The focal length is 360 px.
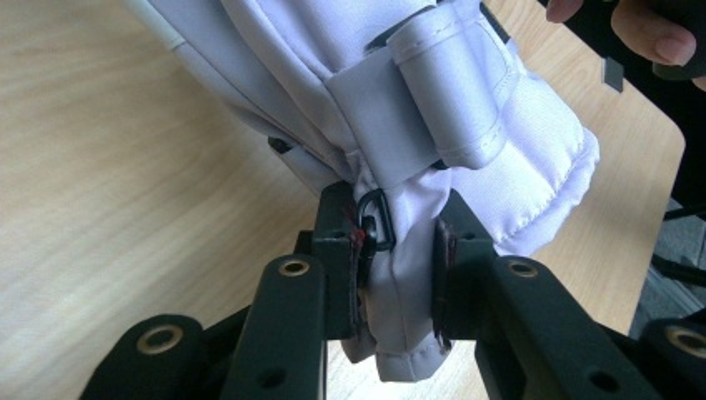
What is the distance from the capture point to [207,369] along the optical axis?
6.2 centimetres

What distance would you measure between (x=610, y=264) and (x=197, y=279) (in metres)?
0.264

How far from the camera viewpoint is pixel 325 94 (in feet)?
0.253

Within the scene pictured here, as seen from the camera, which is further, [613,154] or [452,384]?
[613,154]

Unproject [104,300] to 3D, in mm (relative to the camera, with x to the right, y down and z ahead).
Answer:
(-103, 42, 148)

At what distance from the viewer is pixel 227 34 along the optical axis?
0.084 metres

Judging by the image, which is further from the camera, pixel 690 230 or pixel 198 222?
pixel 690 230

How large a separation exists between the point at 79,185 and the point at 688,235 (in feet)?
5.303

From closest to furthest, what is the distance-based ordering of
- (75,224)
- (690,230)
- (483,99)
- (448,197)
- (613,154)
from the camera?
(483,99) < (448,197) < (75,224) < (613,154) < (690,230)

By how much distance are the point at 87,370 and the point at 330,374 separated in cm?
9.6

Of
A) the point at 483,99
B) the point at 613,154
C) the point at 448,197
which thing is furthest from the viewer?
the point at 613,154

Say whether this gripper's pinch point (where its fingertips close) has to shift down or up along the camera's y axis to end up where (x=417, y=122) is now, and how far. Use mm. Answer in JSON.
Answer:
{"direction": "up", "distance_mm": 24}

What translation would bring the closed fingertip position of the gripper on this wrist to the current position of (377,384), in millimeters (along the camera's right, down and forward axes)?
(2, 78, 55)

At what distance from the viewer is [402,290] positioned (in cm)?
8.6

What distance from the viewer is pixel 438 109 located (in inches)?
2.81

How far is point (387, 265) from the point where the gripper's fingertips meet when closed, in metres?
0.030

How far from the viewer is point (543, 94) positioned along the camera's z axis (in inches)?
4.09

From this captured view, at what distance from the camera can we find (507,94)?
9.4cm

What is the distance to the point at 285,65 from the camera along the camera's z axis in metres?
0.078

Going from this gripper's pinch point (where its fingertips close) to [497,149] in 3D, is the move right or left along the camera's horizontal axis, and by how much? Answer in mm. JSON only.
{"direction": "right", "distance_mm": 20}

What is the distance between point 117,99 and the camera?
0.187 meters

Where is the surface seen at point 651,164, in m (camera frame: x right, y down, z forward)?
(0.263, -0.032, 0.315)

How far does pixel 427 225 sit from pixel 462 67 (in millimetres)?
36

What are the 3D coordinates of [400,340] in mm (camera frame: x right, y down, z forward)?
(12, 36, 91)

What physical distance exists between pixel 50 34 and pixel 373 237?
0.219 metres
